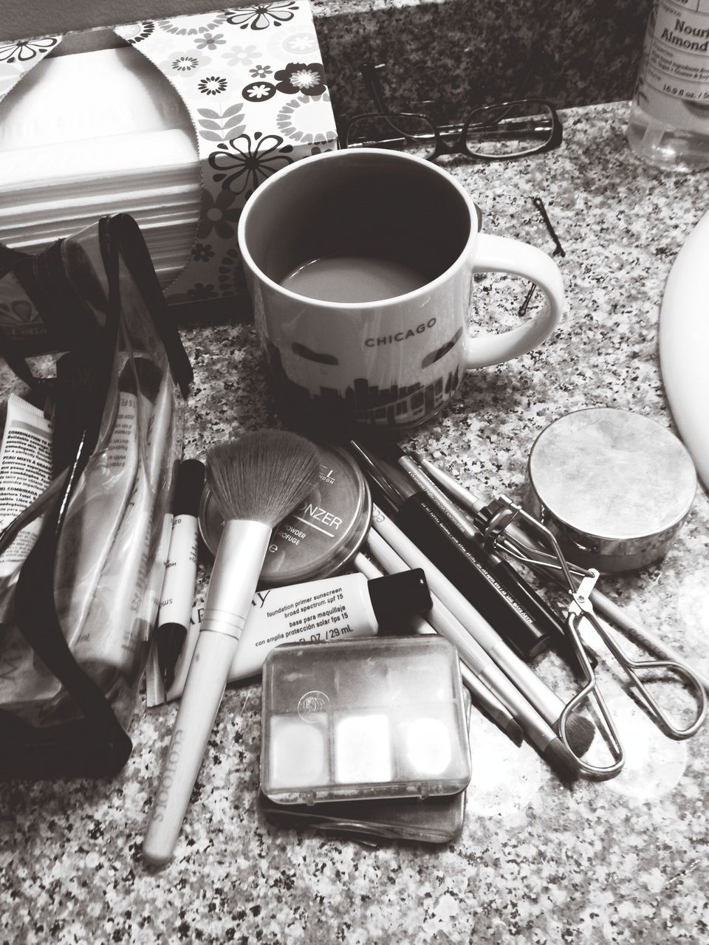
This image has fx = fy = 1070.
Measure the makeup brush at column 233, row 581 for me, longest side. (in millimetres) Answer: 170 mm
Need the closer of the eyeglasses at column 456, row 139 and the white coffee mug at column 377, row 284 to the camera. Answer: The white coffee mug
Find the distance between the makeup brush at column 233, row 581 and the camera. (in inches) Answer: 16 in
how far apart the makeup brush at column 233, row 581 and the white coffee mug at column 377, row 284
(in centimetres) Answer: 15 cm
